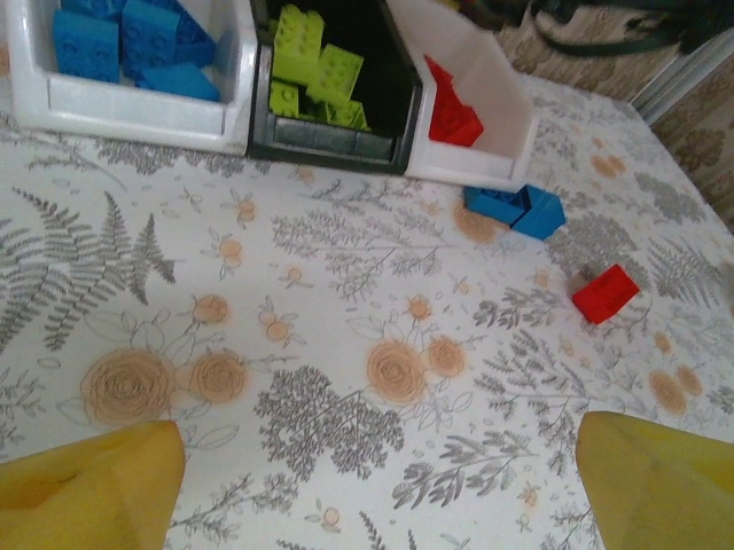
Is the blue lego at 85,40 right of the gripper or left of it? left
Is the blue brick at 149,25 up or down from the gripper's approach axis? up
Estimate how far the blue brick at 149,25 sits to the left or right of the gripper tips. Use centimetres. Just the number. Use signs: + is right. -14.4
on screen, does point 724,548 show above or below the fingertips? below
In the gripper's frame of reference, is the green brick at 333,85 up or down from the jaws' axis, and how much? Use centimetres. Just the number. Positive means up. 5.5
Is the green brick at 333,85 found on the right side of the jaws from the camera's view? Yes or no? no
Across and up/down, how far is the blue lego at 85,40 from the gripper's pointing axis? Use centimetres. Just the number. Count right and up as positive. -16.6, 8.3
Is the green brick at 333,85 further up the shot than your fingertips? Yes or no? yes
